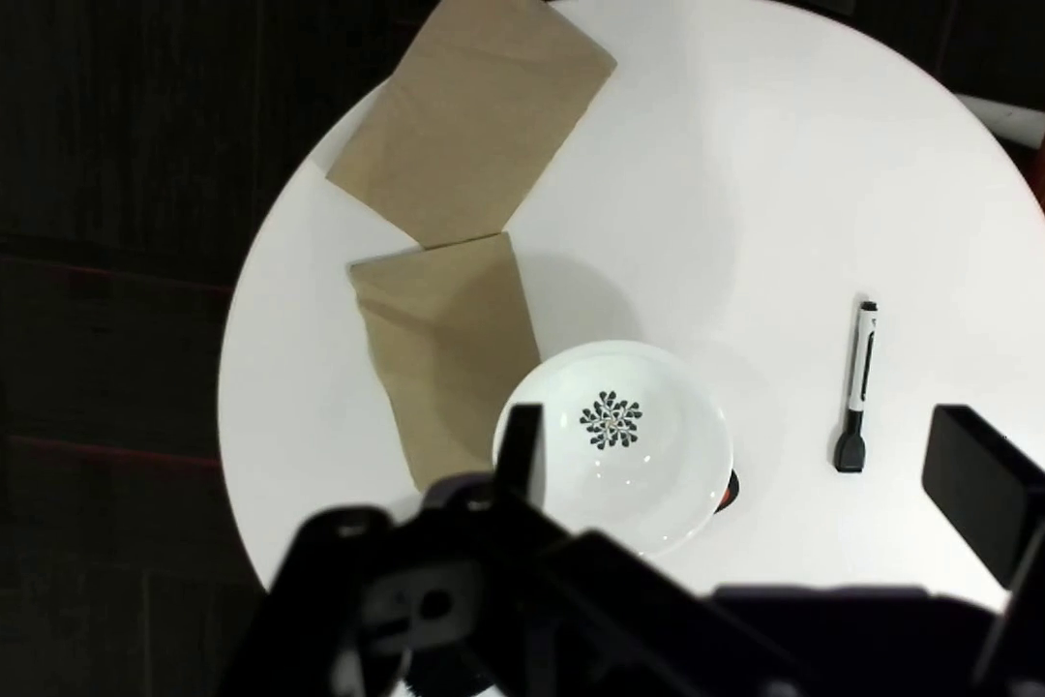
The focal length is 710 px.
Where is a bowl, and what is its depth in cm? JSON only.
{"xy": [633, 464], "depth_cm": 49.0}
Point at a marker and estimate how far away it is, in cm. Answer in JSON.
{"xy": [857, 387], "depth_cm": 48.5}
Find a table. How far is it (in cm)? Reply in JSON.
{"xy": [797, 184], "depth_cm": 45.0}
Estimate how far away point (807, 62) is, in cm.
43.0
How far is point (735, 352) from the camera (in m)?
0.479
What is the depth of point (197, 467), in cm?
126.3
